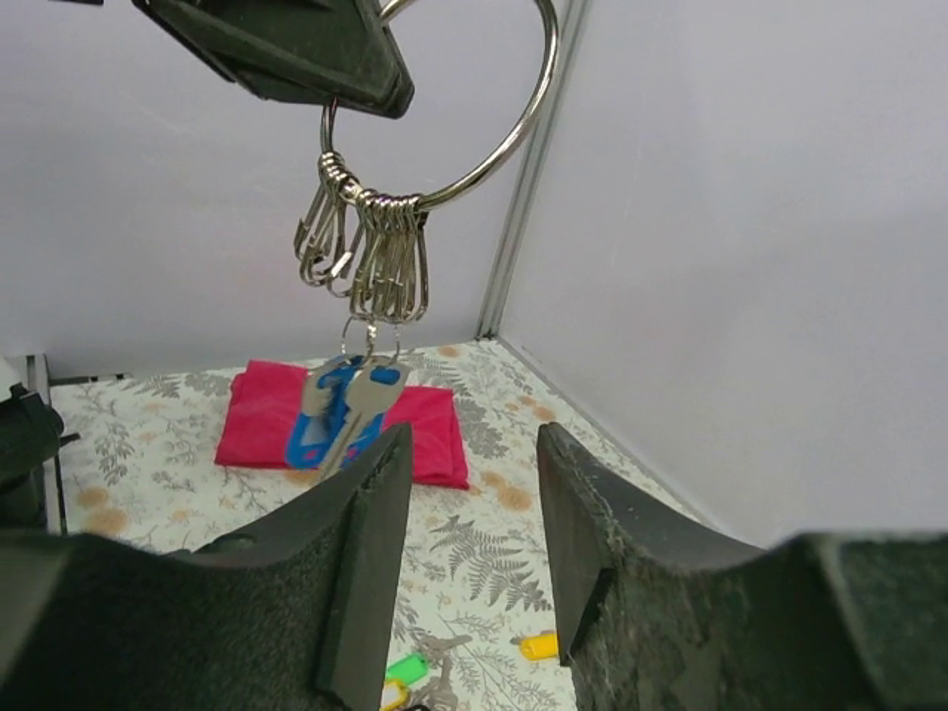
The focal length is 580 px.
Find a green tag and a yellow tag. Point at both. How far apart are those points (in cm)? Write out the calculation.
Green tag: at (409, 670), depth ≈ 50.9 cm
Yellow tag: at (535, 648), depth ≈ 55.8 cm
Offset in the image plane ≈ 11.6 cm
Depth offset = 55.8 - 50.9 = 4.9 cm
Distance = sqrt(offset in the image plane^2 + depth offset^2) = sqrt(11.6^2 + 4.9^2) = 12.6 cm
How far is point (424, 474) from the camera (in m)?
0.713
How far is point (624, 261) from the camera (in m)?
0.896
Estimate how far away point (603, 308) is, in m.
0.942
